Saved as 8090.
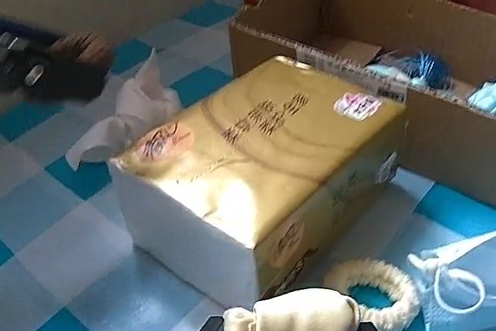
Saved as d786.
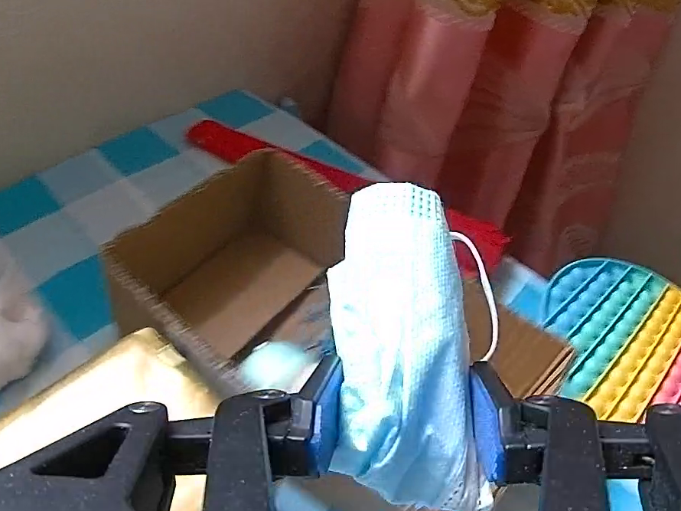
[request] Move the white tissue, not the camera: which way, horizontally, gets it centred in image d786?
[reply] right
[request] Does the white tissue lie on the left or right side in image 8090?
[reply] left
